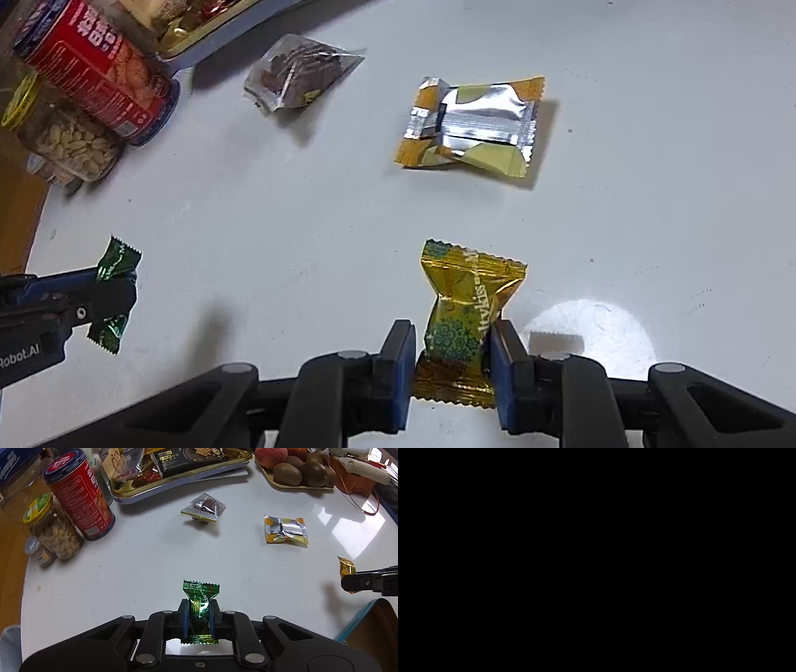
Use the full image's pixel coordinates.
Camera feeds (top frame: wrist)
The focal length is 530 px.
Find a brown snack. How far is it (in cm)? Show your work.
Pixel: (299, 72)
Opposite edges: (256, 103), (329, 44)
Apparent span = √((329 - 256)² + (103 - 44)²) = 94 px
Real span ≈ 6.2 cm
Distance from the camera = focal length · real span / apparent span = 530 · 6.2 / 94 = 35.0 cm
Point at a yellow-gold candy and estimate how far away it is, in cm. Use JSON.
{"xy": [468, 306], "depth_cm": 14.5}
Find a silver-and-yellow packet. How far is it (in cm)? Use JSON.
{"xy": [473, 125], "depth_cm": 26.0}
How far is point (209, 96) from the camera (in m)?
0.412
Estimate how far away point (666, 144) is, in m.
0.232
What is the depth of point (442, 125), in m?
0.266
